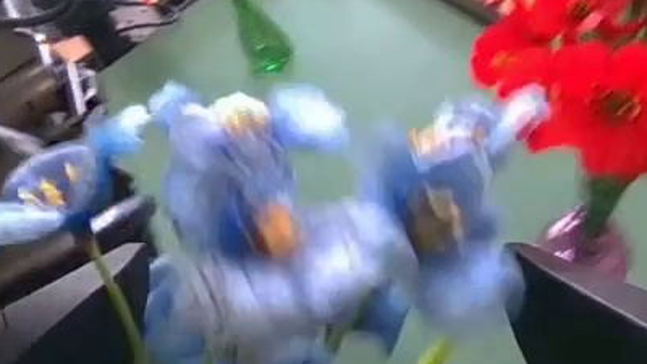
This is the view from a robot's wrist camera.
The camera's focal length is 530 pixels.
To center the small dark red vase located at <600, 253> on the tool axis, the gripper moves 20.2 centimeters right and 11.5 centimeters down.
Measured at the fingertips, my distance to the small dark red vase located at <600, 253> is 31.8 centimeters.
